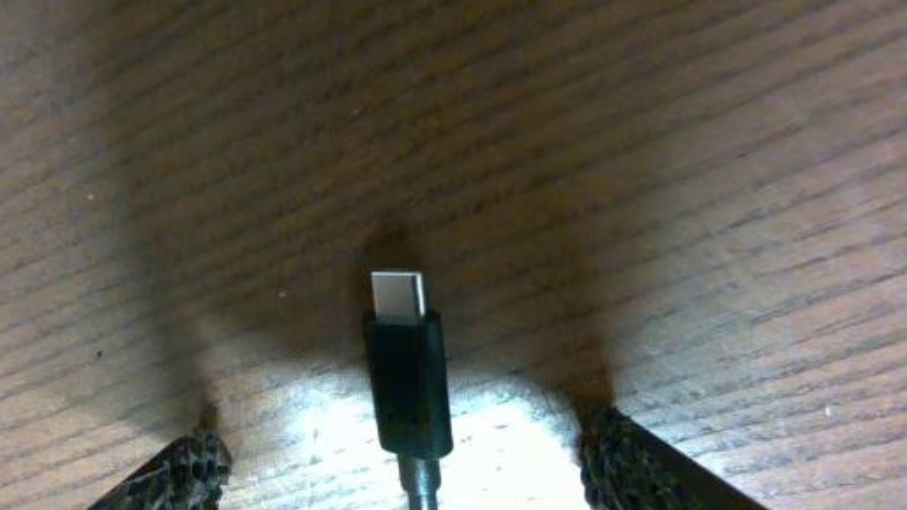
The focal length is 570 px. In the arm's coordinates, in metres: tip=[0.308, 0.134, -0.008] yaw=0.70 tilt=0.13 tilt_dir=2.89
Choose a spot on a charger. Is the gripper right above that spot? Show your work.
Charger: at (406, 387)
Going straight down, the gripper lands at: (384, 461)
Gap right in the image ≈ 0.004 m
Gap up in the image ≈ 0.019 m
Image right, in the arm's axes = (cos(yaw), sin(yaw)) = (cos(0.70), sin(0.70)) = (0.765, 0.644)
Image up, in the arm's axes = (-sin(yaw), cos(yaw)) = (-0.644, 0.765)
Move = gap right × image right + gap up × image up = 0.004 × (0.765, 0.644) + 0.019 × (-0.644, 0.765) = (-0.009, 0.017) m
New position = tip + move = (0.308, 0.134) + (-0.009, 0.017) = (0.299, 0.151) m
Length of the move = √((-0.009)² + 0.017²) = 0.019 m
Lined up (within 0.02 m)? 0.019 < 0.02, so yes
